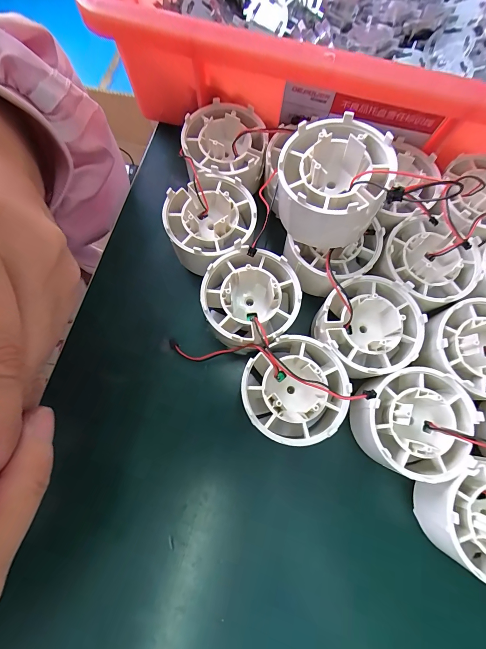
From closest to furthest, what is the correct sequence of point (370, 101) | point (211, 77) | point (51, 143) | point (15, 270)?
1. point (15, 270)
2. point (51, 143)
3. point (370, 101)
4. point (211, 77)

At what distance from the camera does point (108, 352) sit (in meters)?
0.191

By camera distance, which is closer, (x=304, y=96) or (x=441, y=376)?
(x=441, y=376)

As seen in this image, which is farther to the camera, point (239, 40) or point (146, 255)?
point (146, 255)

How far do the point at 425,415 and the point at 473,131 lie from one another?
153 millimetres

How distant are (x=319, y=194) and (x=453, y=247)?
3.49 inches

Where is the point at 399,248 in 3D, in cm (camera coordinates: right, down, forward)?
(8.9, -4.3, 17.7)

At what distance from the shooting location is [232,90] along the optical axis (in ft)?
0.623

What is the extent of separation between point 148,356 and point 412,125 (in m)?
0.205

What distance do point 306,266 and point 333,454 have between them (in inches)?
4.44

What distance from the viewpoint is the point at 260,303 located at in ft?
0.575

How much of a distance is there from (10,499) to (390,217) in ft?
0.663

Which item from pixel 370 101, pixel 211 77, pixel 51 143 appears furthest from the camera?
pixel 211 77

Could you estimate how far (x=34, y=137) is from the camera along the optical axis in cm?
14.3

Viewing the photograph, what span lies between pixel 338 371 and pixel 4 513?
0.437 feet

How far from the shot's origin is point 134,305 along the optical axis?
0.680 feet

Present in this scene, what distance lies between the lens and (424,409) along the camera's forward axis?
0.524 feet

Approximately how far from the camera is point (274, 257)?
168mm

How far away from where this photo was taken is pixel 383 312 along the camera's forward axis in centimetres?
17.1

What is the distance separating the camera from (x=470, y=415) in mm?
150

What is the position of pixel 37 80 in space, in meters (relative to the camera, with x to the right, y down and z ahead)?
(-0.103, -0.122, 0.156)

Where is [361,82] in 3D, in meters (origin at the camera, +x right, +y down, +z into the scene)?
(0.057, -0.116, 0.150)

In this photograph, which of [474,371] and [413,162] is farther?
[413,162]
